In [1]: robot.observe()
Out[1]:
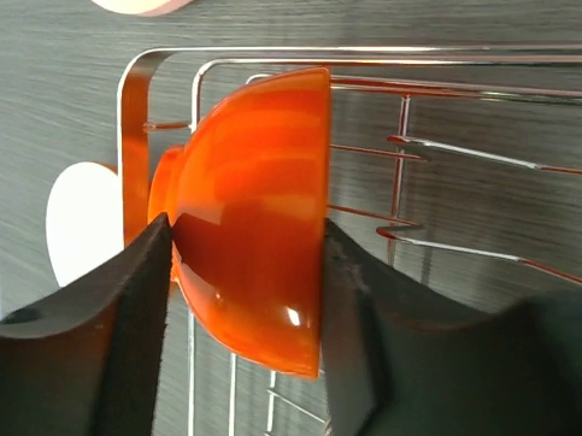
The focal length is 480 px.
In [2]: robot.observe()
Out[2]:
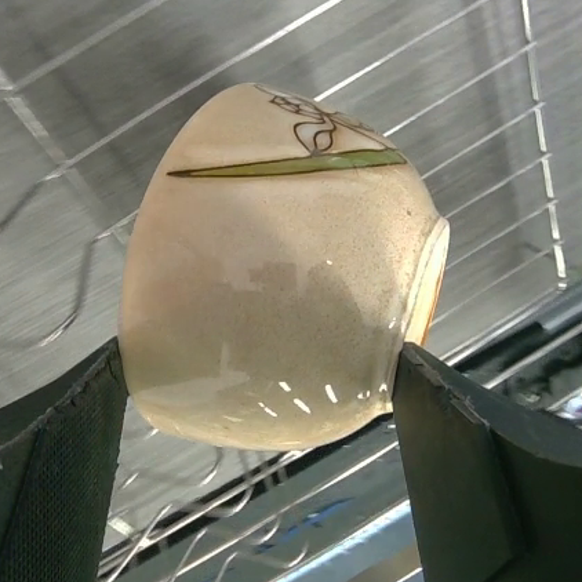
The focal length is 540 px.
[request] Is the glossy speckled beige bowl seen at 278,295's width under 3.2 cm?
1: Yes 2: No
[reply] 2: No
